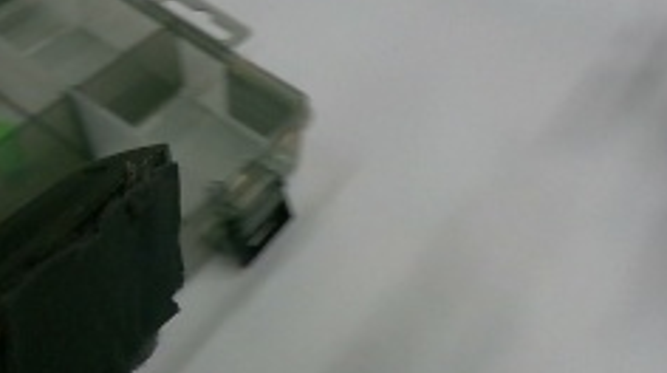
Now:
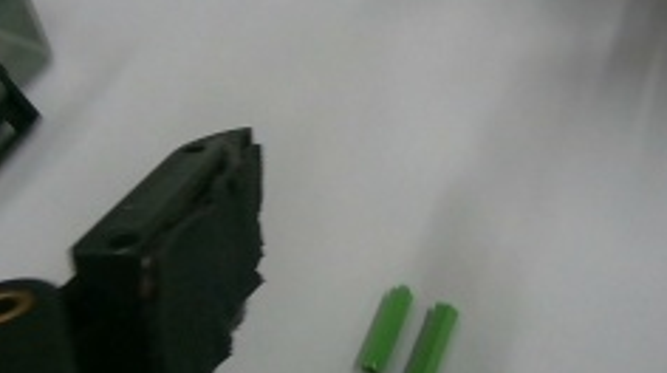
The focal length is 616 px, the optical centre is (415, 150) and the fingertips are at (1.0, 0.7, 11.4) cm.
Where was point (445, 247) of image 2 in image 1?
out of view
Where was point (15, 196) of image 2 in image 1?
[268, 278]
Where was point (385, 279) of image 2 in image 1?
out of view
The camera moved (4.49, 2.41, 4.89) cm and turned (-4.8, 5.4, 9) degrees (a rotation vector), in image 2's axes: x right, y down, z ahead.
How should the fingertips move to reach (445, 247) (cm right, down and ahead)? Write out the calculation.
Match in image 1: out of view, so can't triangulate
Estimated depth ≈ 18.9 cm
Right of the camera = (x − centre x) × depth / focal length = (445 − 415) × 18.9 / 616 = 0.9 cm
Down from the camera = (y − centre y) × depth / focal length = (247 − 150) × 18.9 / 616 = 3.0 cm
Offset = (right, down, depth) − fingertips = (0.9, 3.0, 18.9) − (1.0, 0.7, 11.4) = (-0.1, 2.3, 7.5) cm
Between the fingers? no
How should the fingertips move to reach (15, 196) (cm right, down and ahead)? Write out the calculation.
Match in image 1: (268, 278)
Lens distortion: small
With the camera's turn undone = (268, 278) rotated by (4.8, -5.4, -9) degrees = (226, 254)
Parallax in x = 226 − 15 = 211 px
Pixels from centre = 226 − 415 = -189 px
Depth = (focal length × move right − pixels from centre × move ahead) / parallax = (616 × 4.49 − (-189) × 4.89) / 211 = (2765.84 − (-924.21)) / 211 = 3690.05 / 211 = 17.5 cm
Right of the camera = (x − centre x) × depth / focal length = (15 − 415) × 17.5 / 616 = -11.4 cm
Down from the camera = (y − centre y) × depth / focal length = (196 − 150) × 17.5 / 616 = 1.3 cm
Offset = (right, down, depth) − fingertips = (-11.4, 1.3, 17.5) − (1.0, 0.7, 11.4) = (-12.4, 0.6, 6.1) cm
Between the fingers? no
